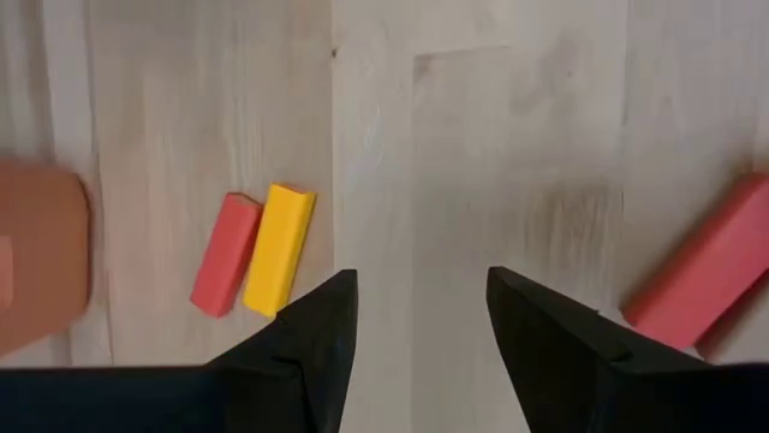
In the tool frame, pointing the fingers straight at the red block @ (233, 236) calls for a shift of 0.100 m left and 0.034 m down.
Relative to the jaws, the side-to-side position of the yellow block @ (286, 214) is 0.065 m left.
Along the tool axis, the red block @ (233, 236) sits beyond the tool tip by 0.113 m.
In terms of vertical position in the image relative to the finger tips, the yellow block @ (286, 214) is further up.
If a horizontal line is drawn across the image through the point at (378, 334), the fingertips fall above it.
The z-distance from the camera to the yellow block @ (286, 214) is 0.212 m.
